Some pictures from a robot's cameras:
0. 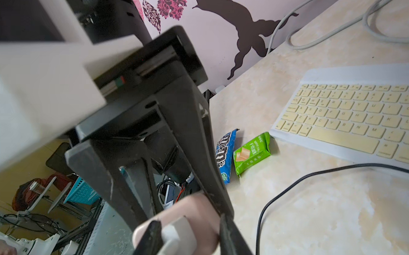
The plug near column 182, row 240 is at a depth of 92 mm.
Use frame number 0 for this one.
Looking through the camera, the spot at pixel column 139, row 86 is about 108 mm away.
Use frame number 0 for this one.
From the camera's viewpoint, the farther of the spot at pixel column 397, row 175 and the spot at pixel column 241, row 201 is the spot at pixel column 241, row 201.
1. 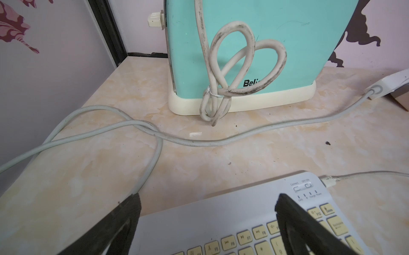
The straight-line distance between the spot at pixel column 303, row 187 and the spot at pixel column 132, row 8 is 484 mm.
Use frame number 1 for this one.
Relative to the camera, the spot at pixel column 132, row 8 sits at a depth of 349 mm.
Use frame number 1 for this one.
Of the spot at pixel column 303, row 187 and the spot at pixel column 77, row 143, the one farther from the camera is the spot at pixel column 77, row 143.
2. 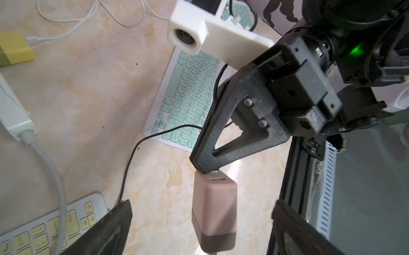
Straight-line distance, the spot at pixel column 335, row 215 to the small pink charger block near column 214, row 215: 428 mm.
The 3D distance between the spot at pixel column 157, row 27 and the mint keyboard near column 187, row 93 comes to 180 mm.
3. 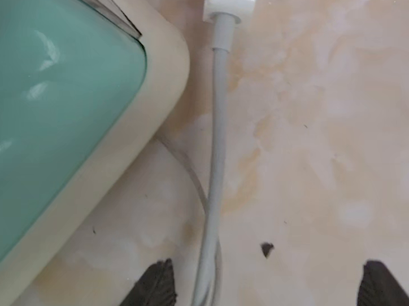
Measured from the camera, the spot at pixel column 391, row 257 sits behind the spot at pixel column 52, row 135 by 29 mm.
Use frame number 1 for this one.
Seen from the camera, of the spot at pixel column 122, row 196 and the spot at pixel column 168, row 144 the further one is the spot at pixel column 168, row 144.
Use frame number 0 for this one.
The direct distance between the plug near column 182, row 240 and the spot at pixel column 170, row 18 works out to 604 mm.
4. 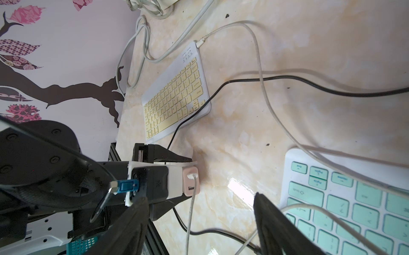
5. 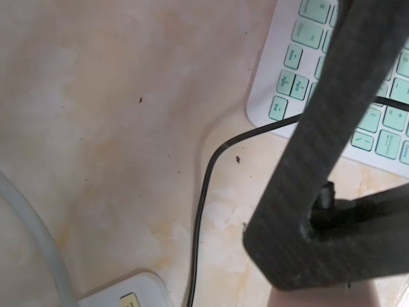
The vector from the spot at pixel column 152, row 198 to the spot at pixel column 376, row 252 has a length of 184 mm.
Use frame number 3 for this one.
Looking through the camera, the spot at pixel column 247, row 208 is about 205 mm away.
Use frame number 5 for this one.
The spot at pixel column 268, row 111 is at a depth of 217 mm.
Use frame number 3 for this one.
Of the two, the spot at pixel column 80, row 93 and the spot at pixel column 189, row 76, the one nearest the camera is the spot at pixel column 80, row 93.
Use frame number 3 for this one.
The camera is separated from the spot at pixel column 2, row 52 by 114 mm.
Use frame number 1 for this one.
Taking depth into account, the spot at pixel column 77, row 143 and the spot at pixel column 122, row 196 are 111 mm apart.
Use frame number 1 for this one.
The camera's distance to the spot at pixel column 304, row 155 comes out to 204 mm.
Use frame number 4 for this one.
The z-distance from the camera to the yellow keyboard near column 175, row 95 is 335 mm.
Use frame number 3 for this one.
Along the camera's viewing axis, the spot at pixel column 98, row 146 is 185 mm out.
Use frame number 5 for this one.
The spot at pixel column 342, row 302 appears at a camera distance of 67 mm.
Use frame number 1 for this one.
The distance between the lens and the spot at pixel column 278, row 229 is 146 mm.
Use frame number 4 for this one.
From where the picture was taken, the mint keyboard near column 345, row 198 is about 134 mm away.
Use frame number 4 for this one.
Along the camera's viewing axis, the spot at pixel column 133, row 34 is 576 mm out.
